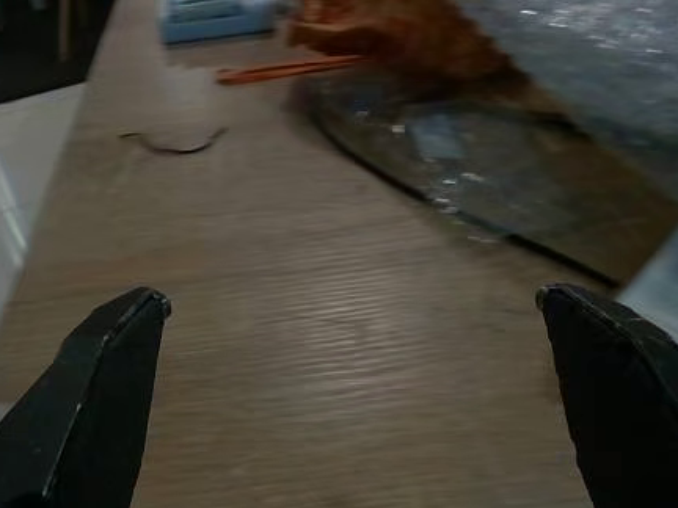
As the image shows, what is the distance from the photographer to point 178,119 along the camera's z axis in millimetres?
355

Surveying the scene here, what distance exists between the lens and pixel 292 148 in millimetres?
324

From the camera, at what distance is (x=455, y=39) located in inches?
12.79

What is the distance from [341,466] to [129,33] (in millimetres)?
385

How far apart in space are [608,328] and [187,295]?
0.593 ft

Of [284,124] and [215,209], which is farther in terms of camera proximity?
[284,124]

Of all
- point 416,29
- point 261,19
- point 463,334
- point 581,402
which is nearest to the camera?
point 581,402

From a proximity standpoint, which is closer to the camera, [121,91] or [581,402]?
[581,402]

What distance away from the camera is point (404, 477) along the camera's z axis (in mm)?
188

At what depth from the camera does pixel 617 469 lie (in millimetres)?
88

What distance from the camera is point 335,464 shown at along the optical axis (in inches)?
7.53

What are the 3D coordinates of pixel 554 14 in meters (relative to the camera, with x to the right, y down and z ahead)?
(0.082, -0.091, 0.247)

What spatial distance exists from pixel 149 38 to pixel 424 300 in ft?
1.057

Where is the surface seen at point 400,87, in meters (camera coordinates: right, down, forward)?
(0.034, -0.093, 0.358)

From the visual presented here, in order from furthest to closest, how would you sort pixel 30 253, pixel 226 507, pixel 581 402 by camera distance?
pixel 30 253
pixel 226 507
pixel 581 402

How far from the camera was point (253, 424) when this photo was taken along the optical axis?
0.663 feet

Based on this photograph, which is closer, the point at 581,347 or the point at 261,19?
the point at 581,347

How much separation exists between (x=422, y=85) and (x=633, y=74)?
14.6 cm

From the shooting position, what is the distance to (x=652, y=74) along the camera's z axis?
22.4 cm

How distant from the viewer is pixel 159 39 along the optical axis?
45.1 centimetres

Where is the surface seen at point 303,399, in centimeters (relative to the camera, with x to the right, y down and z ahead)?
(-1.1, 4.6, 20.8)

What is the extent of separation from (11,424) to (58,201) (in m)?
0.248

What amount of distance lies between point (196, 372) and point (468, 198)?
0.138 m
